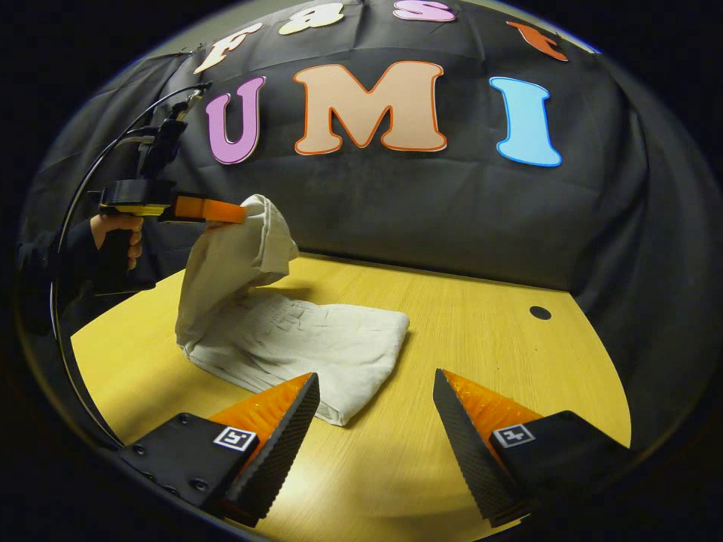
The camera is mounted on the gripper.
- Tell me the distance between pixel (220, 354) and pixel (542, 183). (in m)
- 0.716 metres
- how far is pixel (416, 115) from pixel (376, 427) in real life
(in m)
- 0.632 metres
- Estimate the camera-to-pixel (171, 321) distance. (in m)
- 0.411 metres
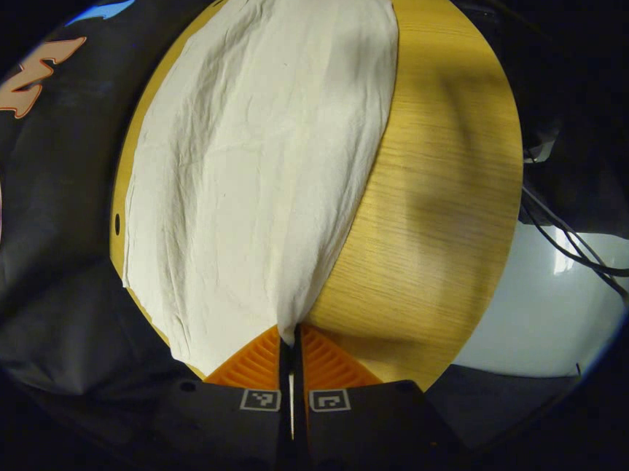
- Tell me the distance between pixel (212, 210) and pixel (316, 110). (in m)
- 0.116 metres
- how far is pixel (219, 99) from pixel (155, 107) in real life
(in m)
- 0.257 metres
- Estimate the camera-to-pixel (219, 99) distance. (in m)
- 0.164 metres
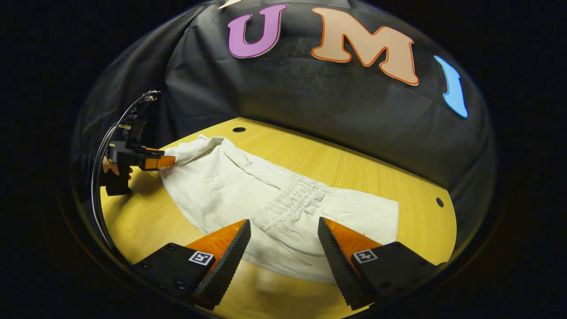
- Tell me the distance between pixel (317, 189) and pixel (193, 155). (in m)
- 0.333 metres
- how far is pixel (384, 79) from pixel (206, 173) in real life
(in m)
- 0.566 metres
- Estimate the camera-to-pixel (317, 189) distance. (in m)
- 0.276 metres
